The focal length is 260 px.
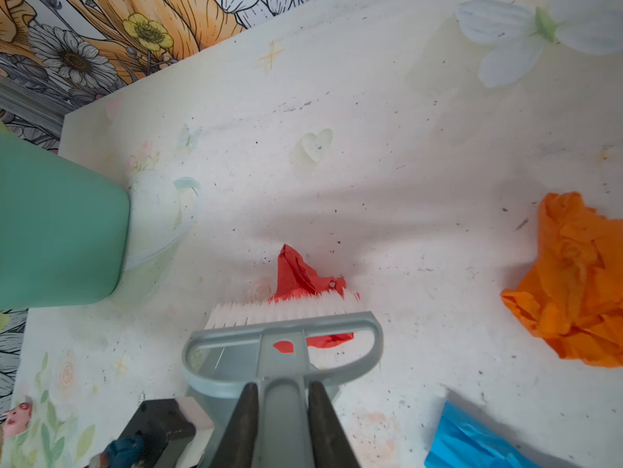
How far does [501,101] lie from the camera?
225mm

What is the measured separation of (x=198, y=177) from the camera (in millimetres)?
334

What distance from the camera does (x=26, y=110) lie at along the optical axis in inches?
18.96

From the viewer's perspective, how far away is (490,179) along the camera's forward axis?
0.708ft

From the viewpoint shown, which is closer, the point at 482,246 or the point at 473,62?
the point at 482,246

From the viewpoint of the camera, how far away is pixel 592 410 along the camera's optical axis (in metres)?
0.174

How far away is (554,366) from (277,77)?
34.6cm

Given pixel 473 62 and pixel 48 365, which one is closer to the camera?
pixel 473 62

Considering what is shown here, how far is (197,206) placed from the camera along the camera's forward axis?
12.82 inches

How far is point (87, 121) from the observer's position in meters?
0.477

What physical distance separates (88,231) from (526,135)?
464mm

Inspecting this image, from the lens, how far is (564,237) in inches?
6.07

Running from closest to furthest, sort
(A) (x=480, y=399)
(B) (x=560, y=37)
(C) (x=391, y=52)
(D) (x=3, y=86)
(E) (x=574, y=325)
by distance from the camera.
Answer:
1. (E) (x=574, y=325)
2. (A) (x=480, y=399)
3. (B) (x=560, y=37)
4. (C) (x=391, y=52)
5. (D) (x=3, y=86)

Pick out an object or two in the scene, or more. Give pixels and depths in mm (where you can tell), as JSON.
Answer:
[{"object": "bristles", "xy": [272, 313]}, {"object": "tabletop", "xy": [422, 141], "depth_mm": 239}]

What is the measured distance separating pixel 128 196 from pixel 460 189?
432 millimetres

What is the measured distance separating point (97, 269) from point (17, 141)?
6.28 inches

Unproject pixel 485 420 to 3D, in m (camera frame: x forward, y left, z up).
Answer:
(0.189, -0.119, -0.121)

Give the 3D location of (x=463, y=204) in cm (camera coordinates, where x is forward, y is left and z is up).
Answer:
(21.8, -11.6, 2.1)
